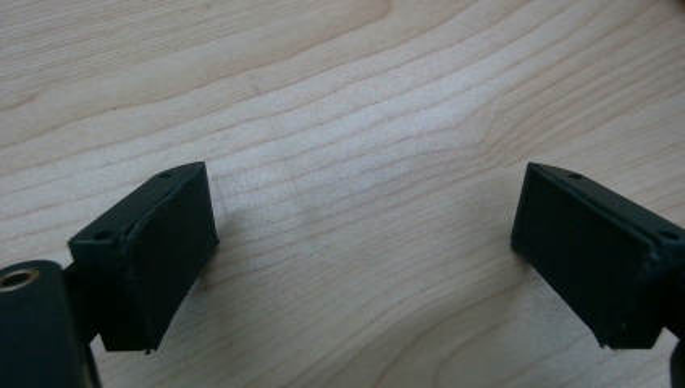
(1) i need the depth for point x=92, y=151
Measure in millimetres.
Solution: approx. 110 mm
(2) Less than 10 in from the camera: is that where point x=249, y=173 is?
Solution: yep
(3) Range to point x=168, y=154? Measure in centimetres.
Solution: approx. 11.0 cm
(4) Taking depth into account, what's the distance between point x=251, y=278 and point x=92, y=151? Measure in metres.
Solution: approx. 0.066 m
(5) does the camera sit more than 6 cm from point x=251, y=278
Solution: yep
